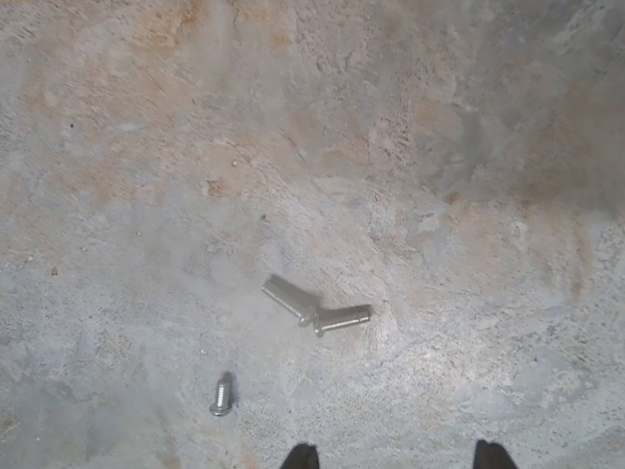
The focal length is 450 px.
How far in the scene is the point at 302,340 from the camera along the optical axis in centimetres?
19.8

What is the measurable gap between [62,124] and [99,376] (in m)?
0.108

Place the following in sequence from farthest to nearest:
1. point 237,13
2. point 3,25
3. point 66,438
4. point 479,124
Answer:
point 66,438, point 3,25, point 237,13, point 479,124

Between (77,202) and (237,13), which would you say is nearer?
(237,13)

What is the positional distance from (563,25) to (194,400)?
209 millimetres

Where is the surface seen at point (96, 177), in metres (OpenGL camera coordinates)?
(-0.089, 0.023, -0.212)

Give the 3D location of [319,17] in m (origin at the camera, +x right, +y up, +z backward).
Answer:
(0.003, 0.074, -0.164)

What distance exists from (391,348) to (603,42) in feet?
0.434

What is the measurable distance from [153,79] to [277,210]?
0.069 meters

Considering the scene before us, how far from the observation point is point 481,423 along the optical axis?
0.590 ft

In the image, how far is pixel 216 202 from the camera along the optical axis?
0.642 ft

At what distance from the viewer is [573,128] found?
0.468ft

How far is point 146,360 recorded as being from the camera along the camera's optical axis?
0.742ft

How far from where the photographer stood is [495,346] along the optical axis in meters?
0.170

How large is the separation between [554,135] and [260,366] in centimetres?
14.9

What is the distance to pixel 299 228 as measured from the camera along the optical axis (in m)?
0.186

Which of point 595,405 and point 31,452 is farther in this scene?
point 31,452

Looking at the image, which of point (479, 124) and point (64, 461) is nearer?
point (479, 124)

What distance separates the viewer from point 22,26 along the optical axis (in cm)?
20.5

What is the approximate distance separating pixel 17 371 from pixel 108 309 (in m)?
0.064

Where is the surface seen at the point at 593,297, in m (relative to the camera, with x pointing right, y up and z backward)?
(0.104, -0.022, -0.154)

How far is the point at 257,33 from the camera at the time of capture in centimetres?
17.3

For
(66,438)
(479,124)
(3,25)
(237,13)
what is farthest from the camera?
(66,438)
